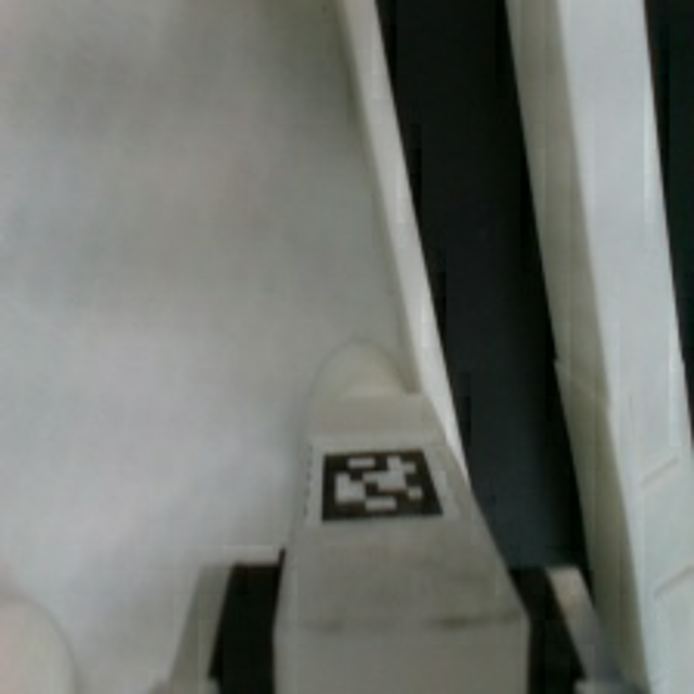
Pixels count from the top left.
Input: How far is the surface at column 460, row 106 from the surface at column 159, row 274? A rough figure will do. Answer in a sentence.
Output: I get 9 cm.
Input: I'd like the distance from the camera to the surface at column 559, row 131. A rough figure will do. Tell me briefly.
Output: About 13 cm.
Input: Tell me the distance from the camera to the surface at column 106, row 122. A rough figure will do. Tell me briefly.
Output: Roughly 14 cm from the viewpoint.
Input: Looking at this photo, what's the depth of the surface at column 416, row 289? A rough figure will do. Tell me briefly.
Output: 12 cm from the camera.
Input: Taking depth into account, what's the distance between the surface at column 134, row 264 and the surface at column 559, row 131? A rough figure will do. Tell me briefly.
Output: Roughly 12 cm.
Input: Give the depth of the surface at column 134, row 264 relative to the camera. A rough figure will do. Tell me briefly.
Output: About 14 cm from the camera.
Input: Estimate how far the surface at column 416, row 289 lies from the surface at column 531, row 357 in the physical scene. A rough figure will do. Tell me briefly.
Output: Best guess: 5 cm.
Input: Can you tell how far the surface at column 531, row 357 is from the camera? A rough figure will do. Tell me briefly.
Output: Roughly 16 cm.
